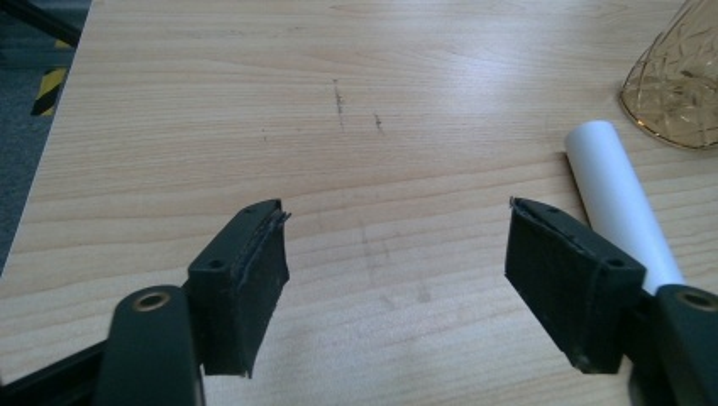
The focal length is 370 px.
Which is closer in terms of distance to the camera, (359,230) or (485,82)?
(359,230)

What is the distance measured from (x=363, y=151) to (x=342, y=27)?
0.112 metres

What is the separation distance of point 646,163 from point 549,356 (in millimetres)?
140

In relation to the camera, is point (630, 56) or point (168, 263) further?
point (630, 56)

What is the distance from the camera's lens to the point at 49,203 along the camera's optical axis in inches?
6.45

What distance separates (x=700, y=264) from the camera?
17.8 centimetres

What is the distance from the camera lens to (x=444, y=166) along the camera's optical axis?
0.197 meters

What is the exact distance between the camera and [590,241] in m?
0.076

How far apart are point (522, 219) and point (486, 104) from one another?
0.154m

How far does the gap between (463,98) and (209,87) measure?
0.499ft

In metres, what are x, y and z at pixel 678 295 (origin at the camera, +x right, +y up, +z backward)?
(0.056, -0.016, -0.064)

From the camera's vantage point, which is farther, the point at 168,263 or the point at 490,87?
the point at 490,87

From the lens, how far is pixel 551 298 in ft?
0.275

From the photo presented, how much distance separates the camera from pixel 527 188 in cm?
19.4

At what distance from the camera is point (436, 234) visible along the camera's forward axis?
174 mm

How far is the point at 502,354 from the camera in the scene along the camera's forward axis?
0.147 metres

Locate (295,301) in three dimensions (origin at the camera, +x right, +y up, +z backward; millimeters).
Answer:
(-26, -40, -151)
